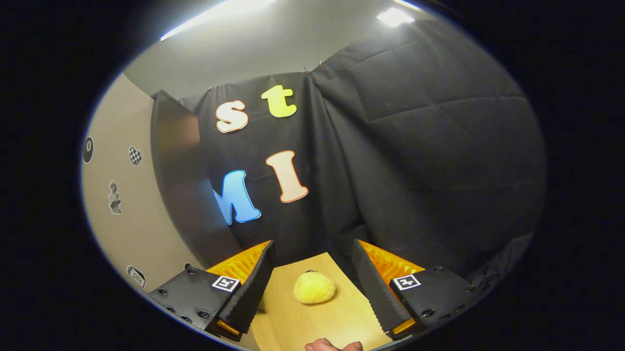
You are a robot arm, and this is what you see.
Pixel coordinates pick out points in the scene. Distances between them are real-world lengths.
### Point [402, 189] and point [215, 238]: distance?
29 inches

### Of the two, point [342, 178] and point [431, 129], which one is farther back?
point [342, 178]

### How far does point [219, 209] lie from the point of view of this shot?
21 inches

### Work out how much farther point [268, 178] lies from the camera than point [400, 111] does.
11 inches

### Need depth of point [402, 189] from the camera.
23 inches

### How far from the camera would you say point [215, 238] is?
16 inches

